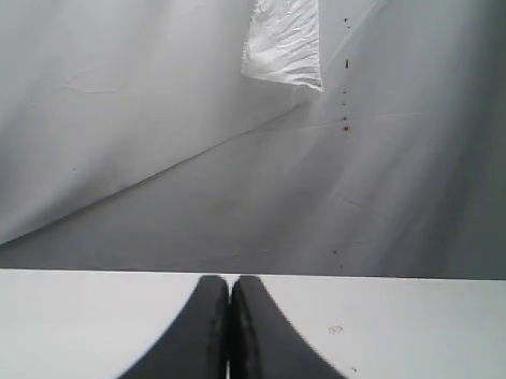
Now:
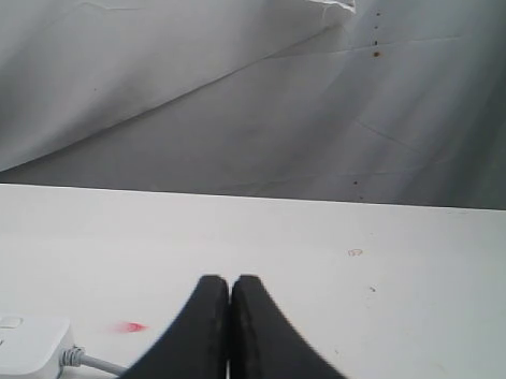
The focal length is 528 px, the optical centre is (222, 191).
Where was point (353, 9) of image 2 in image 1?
[321, 88]
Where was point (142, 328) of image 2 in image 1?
out of view
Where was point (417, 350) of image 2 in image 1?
out of view
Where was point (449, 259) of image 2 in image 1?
[429, 333]
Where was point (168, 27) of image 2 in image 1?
[145, 108]
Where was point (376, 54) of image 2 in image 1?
[346, 128]
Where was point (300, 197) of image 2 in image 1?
[281, 268]
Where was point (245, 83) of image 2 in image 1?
[222, 158]
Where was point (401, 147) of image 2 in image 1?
[376, 216]
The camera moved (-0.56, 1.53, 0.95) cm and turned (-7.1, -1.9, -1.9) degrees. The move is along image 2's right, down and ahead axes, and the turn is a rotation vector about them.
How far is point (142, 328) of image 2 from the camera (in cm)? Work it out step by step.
In image 1: out of view, so can't triangulate
Depth by eye ≈ 47.2 cm
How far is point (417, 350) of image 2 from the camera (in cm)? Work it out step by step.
In image 1: out of view, so can't triangulate
Depth by eye ≈ 44.3 cm
